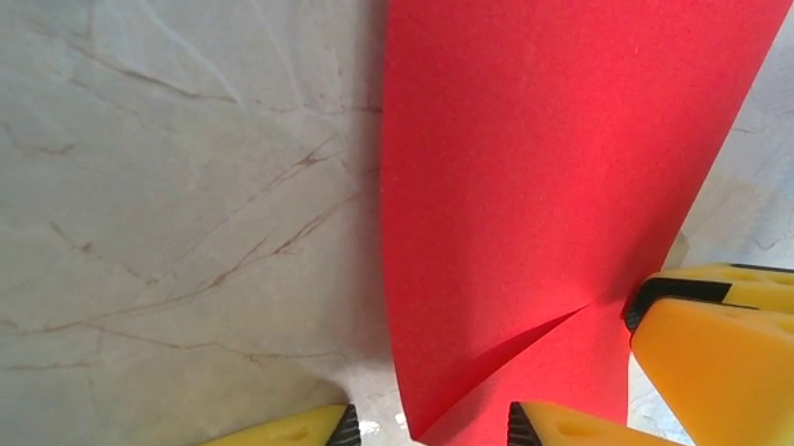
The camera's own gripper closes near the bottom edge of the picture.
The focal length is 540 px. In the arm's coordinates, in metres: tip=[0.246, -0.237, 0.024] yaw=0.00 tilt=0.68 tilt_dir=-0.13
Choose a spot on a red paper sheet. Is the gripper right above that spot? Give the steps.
Red paper sheet: at (578, 41)
Going straight down, the gripper lands at: (420, 416)
Gap right in the picture: about 0.033 m
Gap up in the picture: about 0.060 m
Picture right, in the arm's axes = (cos(yaw), sin(yaw)) = (cos(0.00), sin(0.00)) = (1.000, 0.000)
Picture up, in the arm's axes = (-sin(yaw), cos(yaw)) = (0.000, 1.000)
Move = gap right * picture right + gap up * picture up = 0.033 * (1.000, 0.000) + 0.060 * (0.000, 1.000) = (0.033, 0.060) m
Goal = tip + move = (0.246, -0.237) + (0.033, 0.060) = (0.279, -0.177) m
Length of the move = sqrt(0.033^2 + 0.060^2) = 0.068 m
Lined up (within 0.02 m)? 0.068 >= 0.02, so no
